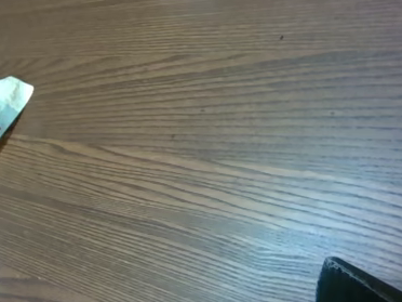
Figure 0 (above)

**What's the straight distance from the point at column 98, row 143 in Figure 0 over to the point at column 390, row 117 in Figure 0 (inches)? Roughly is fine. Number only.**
12

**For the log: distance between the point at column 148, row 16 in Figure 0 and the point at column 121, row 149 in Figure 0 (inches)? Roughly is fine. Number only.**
7

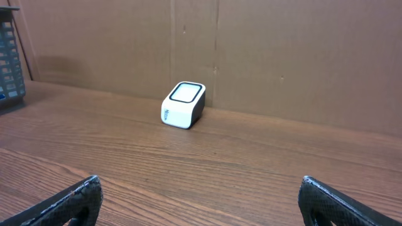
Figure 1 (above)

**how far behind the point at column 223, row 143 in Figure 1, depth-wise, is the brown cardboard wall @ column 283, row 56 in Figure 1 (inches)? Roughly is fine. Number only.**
3

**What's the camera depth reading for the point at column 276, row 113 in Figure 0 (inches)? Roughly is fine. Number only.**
14

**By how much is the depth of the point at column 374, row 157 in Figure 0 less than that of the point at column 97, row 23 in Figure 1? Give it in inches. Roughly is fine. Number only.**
15

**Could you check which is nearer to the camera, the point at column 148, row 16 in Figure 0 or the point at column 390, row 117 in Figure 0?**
point at column 390, row 117 in Figure 0

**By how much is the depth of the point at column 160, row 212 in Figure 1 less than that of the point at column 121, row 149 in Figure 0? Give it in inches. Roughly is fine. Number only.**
4

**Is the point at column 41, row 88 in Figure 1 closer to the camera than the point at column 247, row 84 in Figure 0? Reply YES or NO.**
NO

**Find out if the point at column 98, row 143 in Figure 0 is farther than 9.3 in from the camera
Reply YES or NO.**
YES

